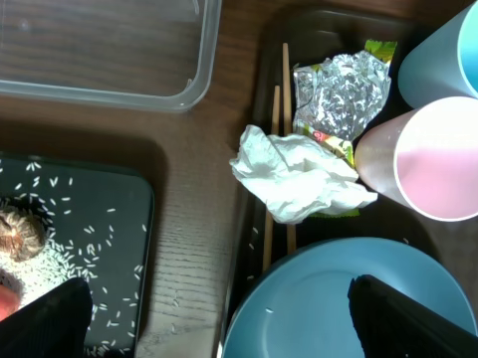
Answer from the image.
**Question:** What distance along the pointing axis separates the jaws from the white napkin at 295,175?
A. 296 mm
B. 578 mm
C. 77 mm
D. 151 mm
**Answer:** D. 151 mm

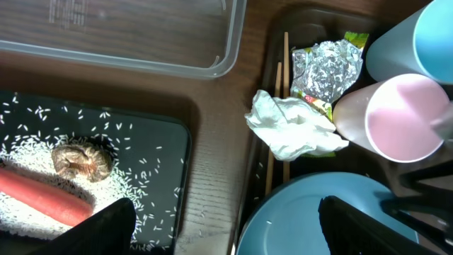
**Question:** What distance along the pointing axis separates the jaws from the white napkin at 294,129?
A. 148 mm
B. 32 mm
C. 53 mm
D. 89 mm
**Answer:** A. 148 mm

